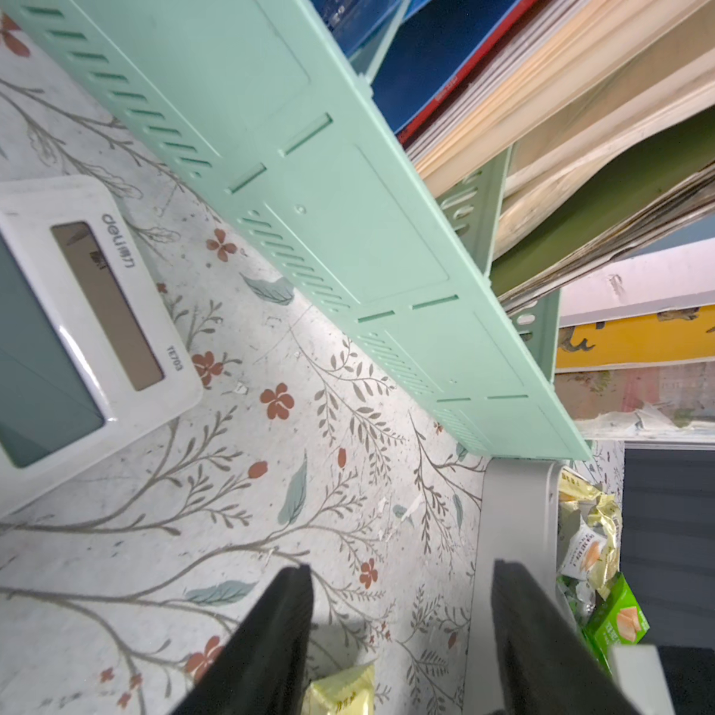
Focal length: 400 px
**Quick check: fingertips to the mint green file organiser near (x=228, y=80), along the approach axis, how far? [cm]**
~8.0 cm.

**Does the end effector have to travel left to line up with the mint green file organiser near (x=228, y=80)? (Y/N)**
Y.

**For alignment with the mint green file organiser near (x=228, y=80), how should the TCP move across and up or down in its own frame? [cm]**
5.0 cm left, then 10.3 cm up.

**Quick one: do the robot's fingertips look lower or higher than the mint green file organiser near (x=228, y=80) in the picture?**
Lower.

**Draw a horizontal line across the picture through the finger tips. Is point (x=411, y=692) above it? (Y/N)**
N.

